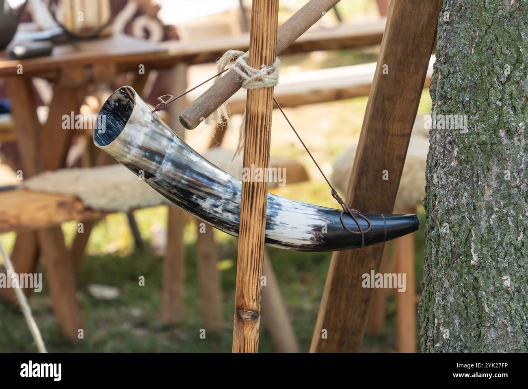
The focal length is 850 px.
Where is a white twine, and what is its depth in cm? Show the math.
Location: (247, 84)
Edge pixels: (232, 160), (248, 52)
Size in pixels = √((248 − 232)² + (160 − 52)²) = 109 px
Actual size ≈ 16.2 cm
Distance = focal length × actual size ÷ size in pixels = 850 × 16.2 ÷ 109 = 126.3 cm
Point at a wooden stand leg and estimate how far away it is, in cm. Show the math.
Location: (50, 158)
Edge pixels: (27, 77), (71, 340)
Size in pixels = √((71 − 27)² + (340 − 77)²) = 267 px
Actual size ≈ 67.8 cm
Distance = focal length × actual size ÷ size in pixels = 850 × 67.8 ÷ 267 = 215.8 cm
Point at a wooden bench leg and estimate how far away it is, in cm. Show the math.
Location: (407, 295)
Edge pixels: (405, 235), (406, 351)
Size in pixels = √((406 − 405)² + (351 − 235)²) = 116 px
Actual size ≈ 26.7 cm
Distance = focal length × actual size ÷ size in pixels = 850 × 26.7 ÷ 116 = 195.6 cm
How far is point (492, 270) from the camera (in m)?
1.315
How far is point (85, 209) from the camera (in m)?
1.908
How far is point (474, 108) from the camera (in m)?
1.310
